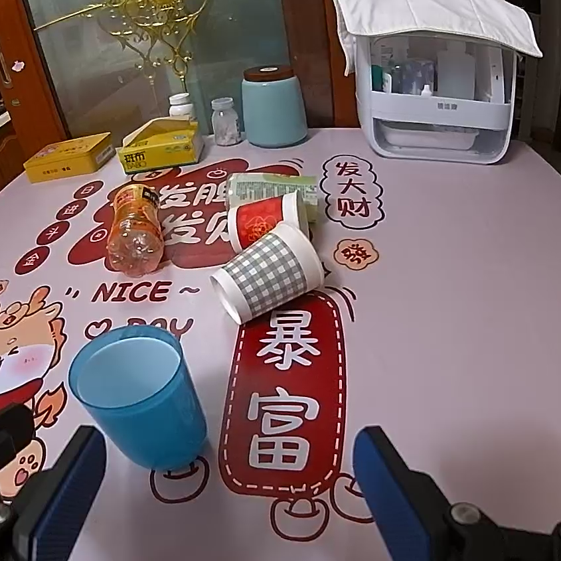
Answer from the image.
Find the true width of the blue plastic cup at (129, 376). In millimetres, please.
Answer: 63 mm
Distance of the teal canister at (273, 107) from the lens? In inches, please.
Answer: 23.7 in
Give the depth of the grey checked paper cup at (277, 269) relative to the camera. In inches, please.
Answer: 13.5 in
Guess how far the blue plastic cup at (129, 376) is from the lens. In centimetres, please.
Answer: 23.1 cm
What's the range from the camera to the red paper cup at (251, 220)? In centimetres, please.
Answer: 40.6 cm
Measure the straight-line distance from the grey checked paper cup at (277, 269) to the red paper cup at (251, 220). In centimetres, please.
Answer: 8.9 cm
